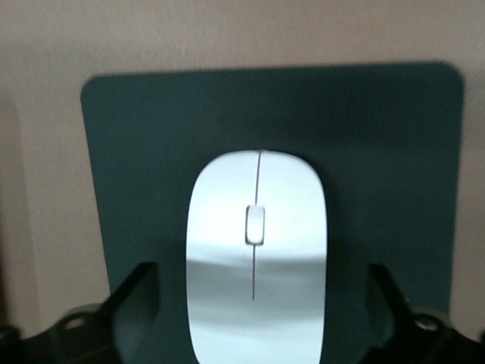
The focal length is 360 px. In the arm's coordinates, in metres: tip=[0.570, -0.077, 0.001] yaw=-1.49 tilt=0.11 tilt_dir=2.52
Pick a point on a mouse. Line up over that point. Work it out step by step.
Mouse: pixel (256, 220)
Going straight down, the gripper lands at: (262, 285)
Error right in the image ~ 0.001 m
Error up in the image ~ 0.037 m
Image right, in the arm's axes = (cos(yaw), sin(yaw)) = (cos(-1.49), sin(-1.49)) = (0.081, -0.997)
Image up, in the arm's axes = (-sin(yaw), cos(yaw)) = (0.997, 0.081)
Move = error right * image right + error up * image up = 0.001 * (0.081, -0.997) + 0.037 * (0.997, 0.081) = (0.037, 0.002) m
Goal = tip + move = (0.570, -0.077) + (0.037, 0.002) = (0.607, -0.075) m
Distance to move = sqrt(0.037**2 + 0.002**2) = 0.037 m
Lined up to begin with (within 0.02 m)? 0.037 >= 0.02, so no
